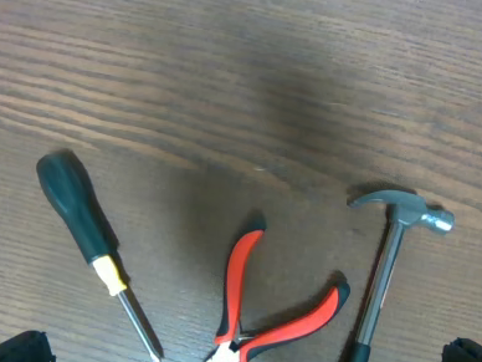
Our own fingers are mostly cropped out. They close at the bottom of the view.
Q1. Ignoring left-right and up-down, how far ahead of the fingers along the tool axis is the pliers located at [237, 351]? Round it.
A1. Close to 11 centimeters.

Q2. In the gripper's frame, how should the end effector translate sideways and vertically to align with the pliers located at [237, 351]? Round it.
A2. Shift 1 centimeter to the left and 11 centimeters down.

